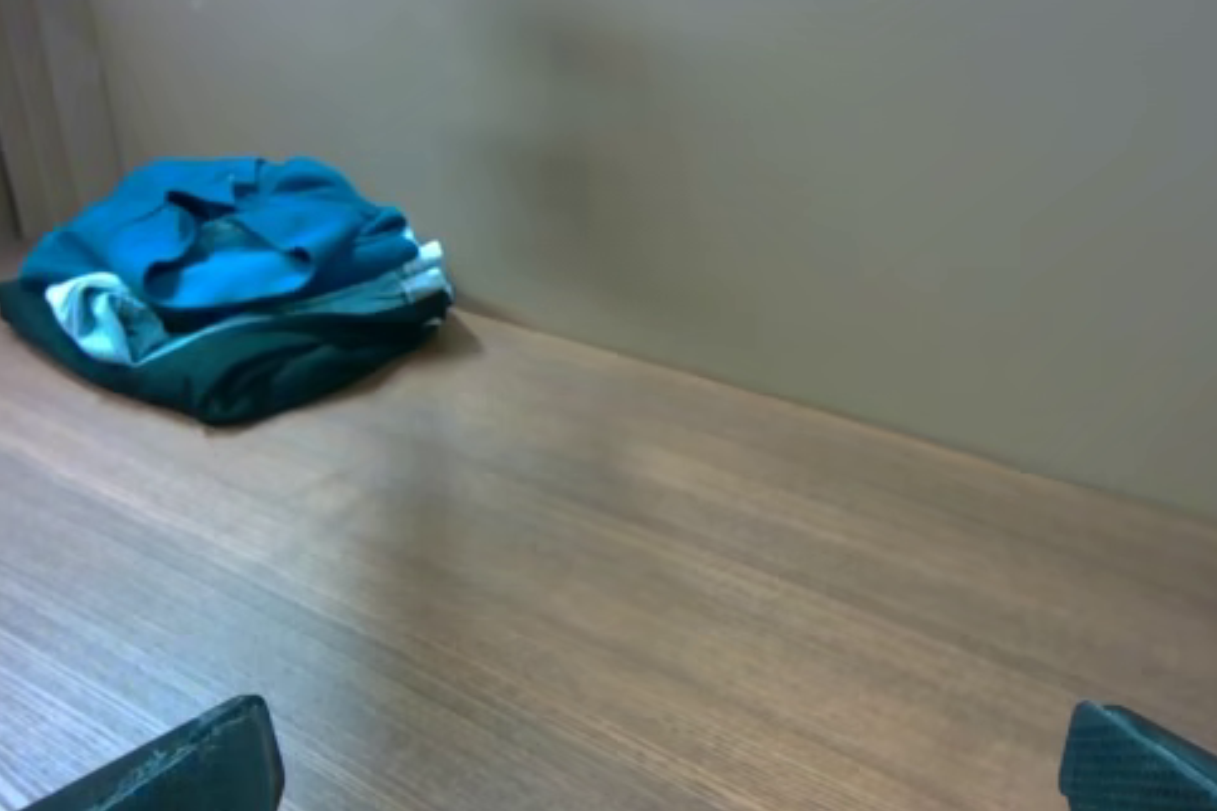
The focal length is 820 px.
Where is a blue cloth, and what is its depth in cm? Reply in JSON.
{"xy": [235, 232], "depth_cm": 59.7}
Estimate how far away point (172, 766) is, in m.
0.074
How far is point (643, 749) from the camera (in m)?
0.329
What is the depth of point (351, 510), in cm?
45.8
